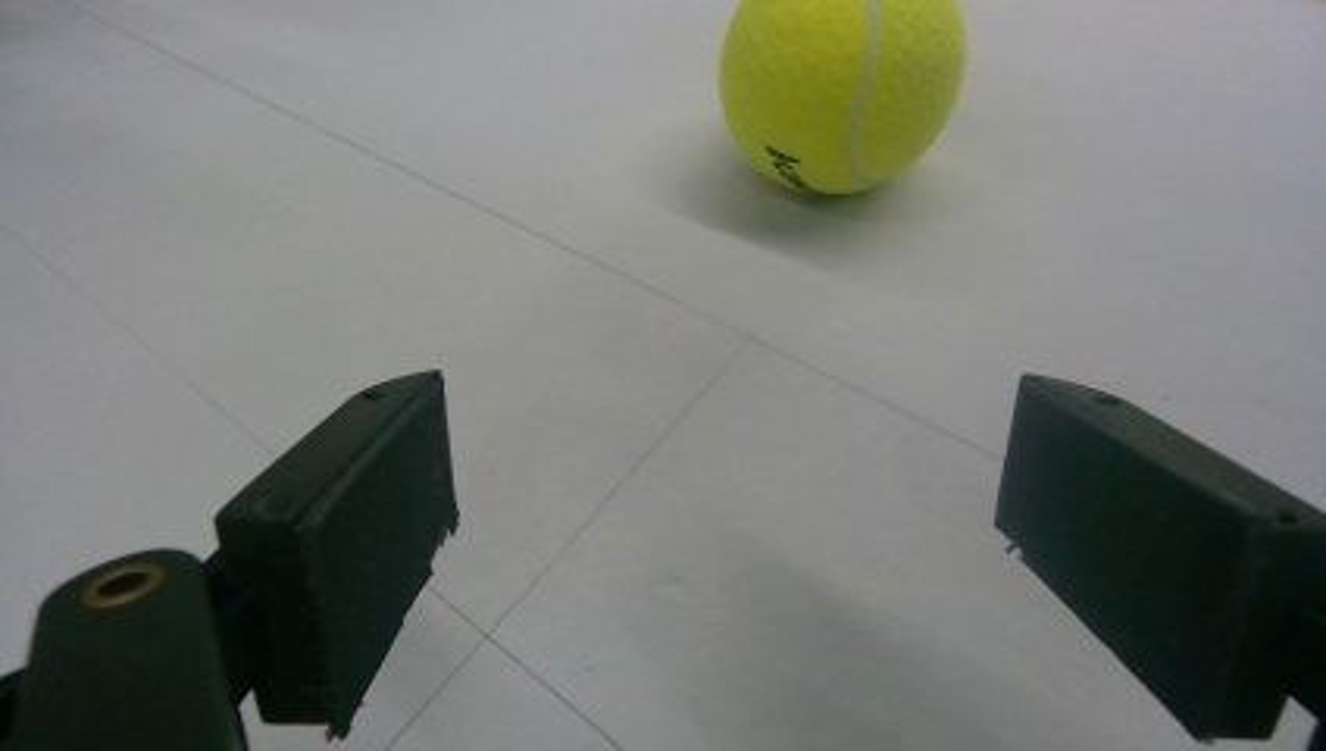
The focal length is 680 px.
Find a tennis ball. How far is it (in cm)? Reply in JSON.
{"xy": [839, 82], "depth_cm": 16.6}
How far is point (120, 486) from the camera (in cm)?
14.8
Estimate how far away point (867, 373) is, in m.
0.165
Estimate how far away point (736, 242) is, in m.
0.198
